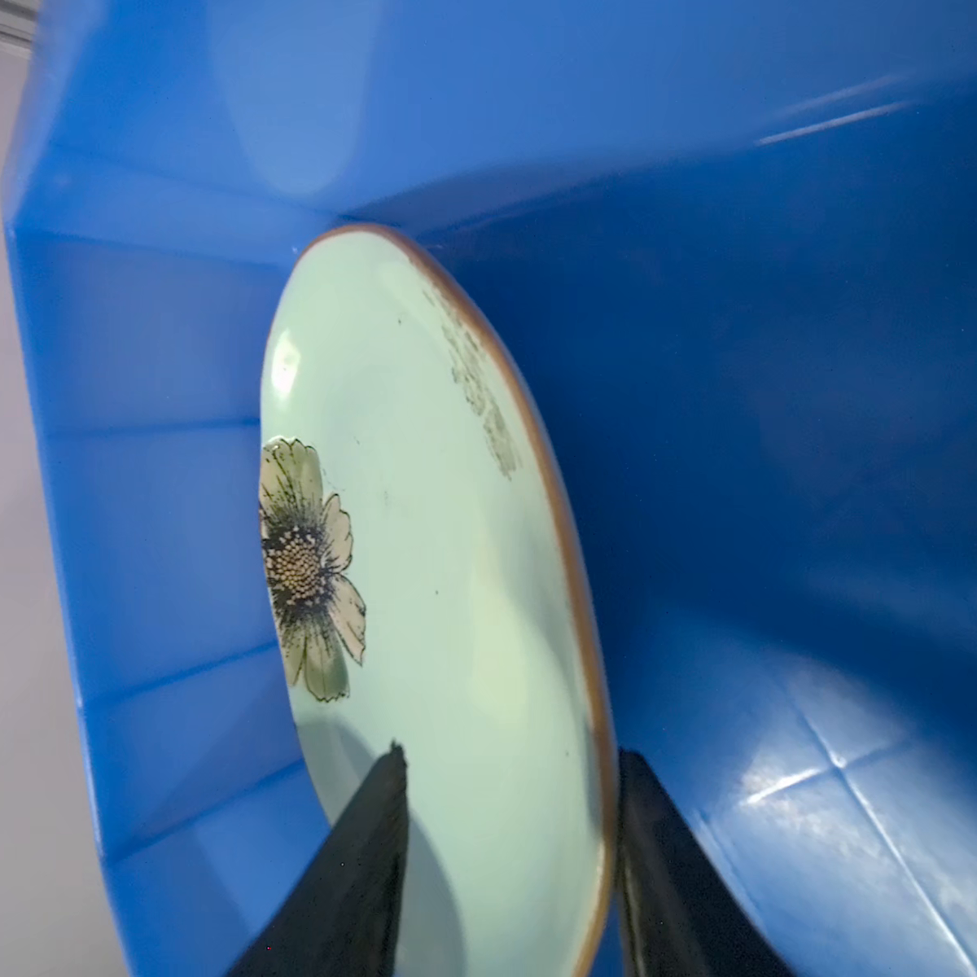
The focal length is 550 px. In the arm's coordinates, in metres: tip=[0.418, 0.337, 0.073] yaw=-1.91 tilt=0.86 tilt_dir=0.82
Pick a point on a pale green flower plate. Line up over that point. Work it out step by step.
Pale green flower plate: pixel (426, 575)
Where the gripper would land: (551, 749)
Gap right in the picture ≈ -0.059 m
Gap up in the picture ≈ 0.014 m
Picture right, in the arm's axes = (cos(yaw), sin(yaw)) = (cos(-1.91), sin(-1.91)) = (-0.333, -0.943)
Picture up, in the arm's axes = (-sin(yaw), cos(yaw)) = (0.943, -0.333)
Move = gap right × picture right + gap up × picture up = -0.059 × (-0.333, -0.943) + 0.014 × (0.943, -0.333) = (0.033, 0.051) m
Goal = tip + move = (0.418, 0.337) + (0.033, 0.051) = (0.451, 0.388) m
Distance to move = √(0.033² + 0.051²) = 0.061 m
Lined up before moving (within 0.02 m)? 0.061 ≥ 0.02, so no
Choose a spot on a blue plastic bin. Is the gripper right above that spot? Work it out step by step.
Blue plastic bin: pixel (865, 259)
Where the gripper would land: (551, 749)
Gap right in the picture ≈ 0.036 m
Gap up in the picture ≈ 0.083 m
Picture right, in the arm's axes = (cos(yaw), sin(yaw)) = (cos(-1.91), sin(-1.91)) = (-0.333, -0.943)
Picture up, in the arm's axes = (-sin(yaw), cos(yaw)) = (0.943, -0.333)
Move = gap right × picture right + gap up × picture up = 0.036 × (-0.333, -0.943) + 0.083 × (0.943, -0.333) = (0.066, -0.062) m
Goal = tip + move = (0.418, 0.337) + (0.066, -0.062) = (0.484, 0.275) m
Distance to move = √(0.066² + (-0.062)²) = 0.091 m
Lined up (within 0.02 m)? 0.091 ≥ 0.02, so no
